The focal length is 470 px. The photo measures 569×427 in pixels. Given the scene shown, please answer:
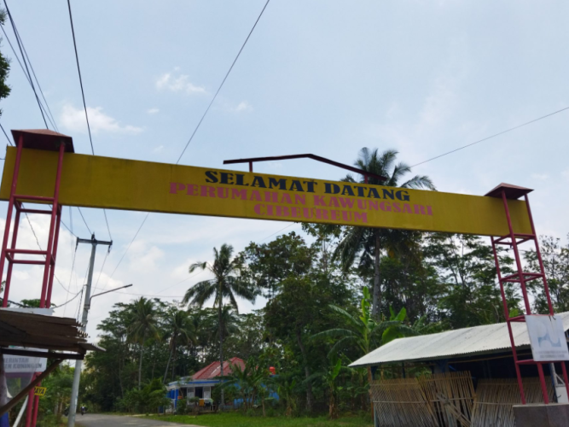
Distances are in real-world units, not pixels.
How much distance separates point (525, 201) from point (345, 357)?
1735 cm

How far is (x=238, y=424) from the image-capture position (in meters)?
21.5

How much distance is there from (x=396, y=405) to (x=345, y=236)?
13.1m

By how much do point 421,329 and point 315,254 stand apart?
29.1ft

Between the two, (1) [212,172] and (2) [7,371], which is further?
(1) [212,172]

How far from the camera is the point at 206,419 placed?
27512mm

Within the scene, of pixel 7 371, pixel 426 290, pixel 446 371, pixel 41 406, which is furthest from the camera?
pixel 426 290

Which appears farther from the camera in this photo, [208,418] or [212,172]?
[208,418]

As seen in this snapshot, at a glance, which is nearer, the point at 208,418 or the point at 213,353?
the point at 208,418

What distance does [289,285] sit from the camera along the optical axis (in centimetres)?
2705

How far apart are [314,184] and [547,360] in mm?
5279

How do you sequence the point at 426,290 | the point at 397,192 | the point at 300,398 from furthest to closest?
the point at 426,290
the point at 300,398
the point at 397,192

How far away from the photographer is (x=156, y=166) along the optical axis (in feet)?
25.3

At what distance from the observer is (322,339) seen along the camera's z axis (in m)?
26.4

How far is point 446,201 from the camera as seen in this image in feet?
29.7

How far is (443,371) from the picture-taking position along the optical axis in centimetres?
1466

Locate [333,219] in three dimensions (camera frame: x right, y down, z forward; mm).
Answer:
(843, 97, 8159)

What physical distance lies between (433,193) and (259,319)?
30.8m

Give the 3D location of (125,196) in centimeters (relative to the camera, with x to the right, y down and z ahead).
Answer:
(-246, -26, 741)

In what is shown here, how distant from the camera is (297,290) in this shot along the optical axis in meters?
27.1

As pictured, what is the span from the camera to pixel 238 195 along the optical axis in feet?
26.0

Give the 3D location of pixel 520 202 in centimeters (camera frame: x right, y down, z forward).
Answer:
(493, -22, 972)

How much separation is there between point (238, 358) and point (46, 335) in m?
41.3
